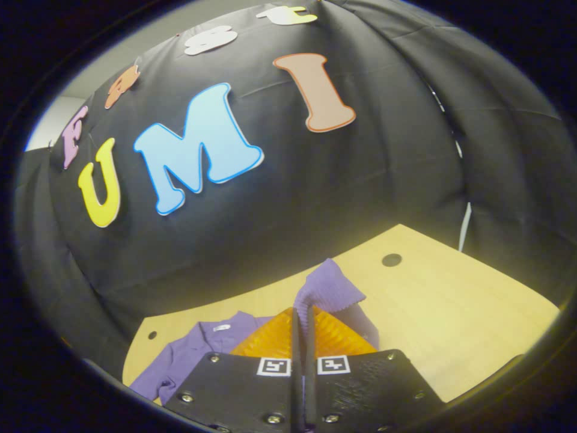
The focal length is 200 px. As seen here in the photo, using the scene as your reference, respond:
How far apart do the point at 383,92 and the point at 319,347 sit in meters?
0.642

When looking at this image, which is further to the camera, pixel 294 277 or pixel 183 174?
pixel 294 277

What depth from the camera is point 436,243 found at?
0.393 meters

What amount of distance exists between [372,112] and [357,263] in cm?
48.4

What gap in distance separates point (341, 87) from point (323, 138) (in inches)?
7.75

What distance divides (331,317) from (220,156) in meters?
0.443

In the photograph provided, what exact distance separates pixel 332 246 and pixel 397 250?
7.38 inches

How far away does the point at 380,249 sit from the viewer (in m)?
0.488

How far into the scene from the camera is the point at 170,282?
52.1 cm

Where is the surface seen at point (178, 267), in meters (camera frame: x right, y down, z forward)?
(-0.342, 0.173, 0.509)

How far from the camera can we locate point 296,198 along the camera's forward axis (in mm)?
486

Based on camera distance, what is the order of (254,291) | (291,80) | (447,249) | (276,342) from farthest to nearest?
(254,291) → (291,80) → (447,249) → (276,342)

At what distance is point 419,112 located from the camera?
1.301 feet

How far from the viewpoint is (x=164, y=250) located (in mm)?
493

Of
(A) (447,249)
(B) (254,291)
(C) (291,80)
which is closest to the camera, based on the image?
(A) (447,249)

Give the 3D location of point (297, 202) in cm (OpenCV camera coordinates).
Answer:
(2.2, -4.1, 49.0)

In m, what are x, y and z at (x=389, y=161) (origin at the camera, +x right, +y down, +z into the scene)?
(0.287, -0.183, 0.482)

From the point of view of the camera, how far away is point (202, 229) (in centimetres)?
48.3

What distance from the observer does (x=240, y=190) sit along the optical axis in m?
0.461

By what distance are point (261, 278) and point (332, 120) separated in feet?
1.775

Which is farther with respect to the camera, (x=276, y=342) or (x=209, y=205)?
(x=209, y=205)

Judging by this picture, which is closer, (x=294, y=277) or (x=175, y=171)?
(x=175, y=171)

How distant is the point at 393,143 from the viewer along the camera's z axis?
45.7 cm
